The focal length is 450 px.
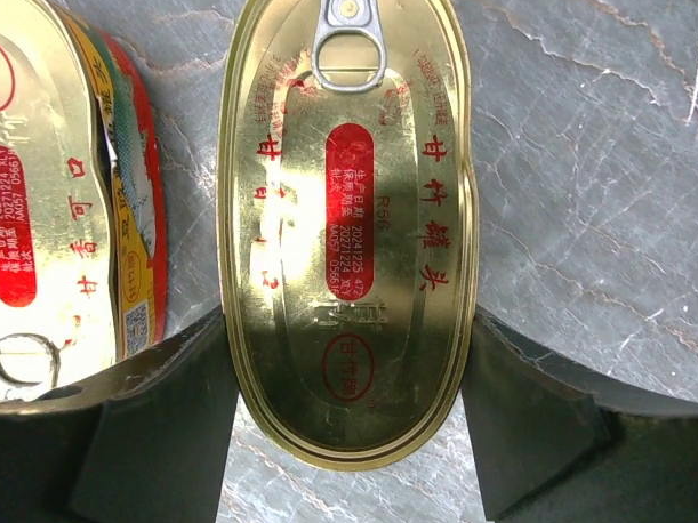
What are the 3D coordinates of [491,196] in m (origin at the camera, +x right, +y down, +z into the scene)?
(0.056, -0.025, 0.175)

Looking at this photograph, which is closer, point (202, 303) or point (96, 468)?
point (96, 468)

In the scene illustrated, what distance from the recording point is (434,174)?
0.395 feet

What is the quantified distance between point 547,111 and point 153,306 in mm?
167

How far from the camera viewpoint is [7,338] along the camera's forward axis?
0.468ft

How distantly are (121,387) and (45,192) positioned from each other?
0.089 metres

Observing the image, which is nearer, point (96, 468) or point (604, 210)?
point (96, 468)

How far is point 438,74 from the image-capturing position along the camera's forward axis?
0.384ft

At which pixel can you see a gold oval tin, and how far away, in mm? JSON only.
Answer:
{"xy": [346, 227], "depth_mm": 124}

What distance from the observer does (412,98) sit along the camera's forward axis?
0.388 ft

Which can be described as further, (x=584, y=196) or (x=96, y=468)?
(x=584, y=196)

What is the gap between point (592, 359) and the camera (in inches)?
7.39

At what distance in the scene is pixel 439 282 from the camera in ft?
0.404

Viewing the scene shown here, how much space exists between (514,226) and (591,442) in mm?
124

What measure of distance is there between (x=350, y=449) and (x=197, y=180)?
113mm

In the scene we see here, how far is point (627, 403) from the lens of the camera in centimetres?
6.5

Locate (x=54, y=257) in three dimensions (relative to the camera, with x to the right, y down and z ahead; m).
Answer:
(-0.092, -0.001, 0.139)

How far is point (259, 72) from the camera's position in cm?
11.9
